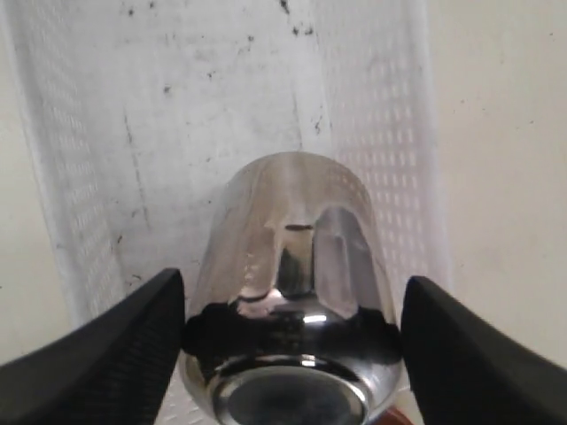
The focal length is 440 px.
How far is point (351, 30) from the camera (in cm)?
26.1
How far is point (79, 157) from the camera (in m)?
0.222
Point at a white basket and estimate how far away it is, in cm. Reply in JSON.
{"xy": [98, 142], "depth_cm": 22.4}
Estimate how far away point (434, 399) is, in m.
0.102
